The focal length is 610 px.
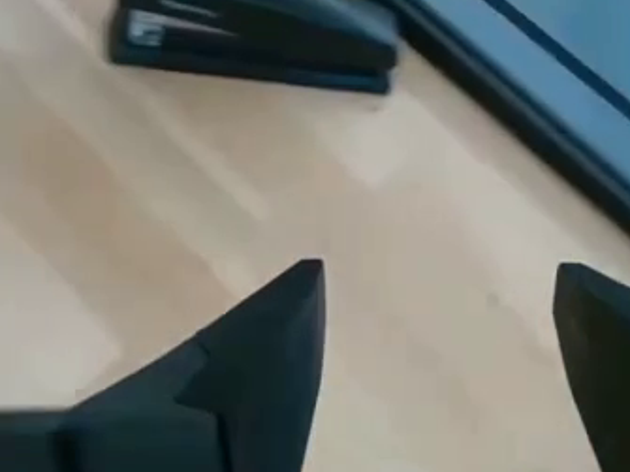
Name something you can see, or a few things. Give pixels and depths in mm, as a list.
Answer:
- stapler [252,31]: 309 mm

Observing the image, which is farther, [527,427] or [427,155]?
[427,155]

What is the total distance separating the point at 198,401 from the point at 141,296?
21.7 centimetres

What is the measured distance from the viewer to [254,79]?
1.108ft

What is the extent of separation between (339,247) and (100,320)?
4.42 inches

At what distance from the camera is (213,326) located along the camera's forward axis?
0.283 feet

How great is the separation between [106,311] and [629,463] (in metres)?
0.228

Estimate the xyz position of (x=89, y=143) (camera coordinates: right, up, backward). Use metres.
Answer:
(-0.107, 0.044, -0.300)

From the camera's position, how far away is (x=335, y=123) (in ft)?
1.110

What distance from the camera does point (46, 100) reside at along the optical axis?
305 mm

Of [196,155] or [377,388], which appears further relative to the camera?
[196,155]

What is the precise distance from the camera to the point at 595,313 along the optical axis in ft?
0.286

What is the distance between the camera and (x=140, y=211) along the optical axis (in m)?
0.291

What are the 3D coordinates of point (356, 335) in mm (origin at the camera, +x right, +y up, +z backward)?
(20, -46, -286)

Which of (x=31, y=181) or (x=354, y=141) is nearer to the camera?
(x=31, y=181)

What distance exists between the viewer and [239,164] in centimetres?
31.3

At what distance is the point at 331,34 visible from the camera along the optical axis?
31.6cm

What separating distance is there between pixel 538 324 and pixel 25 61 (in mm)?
291
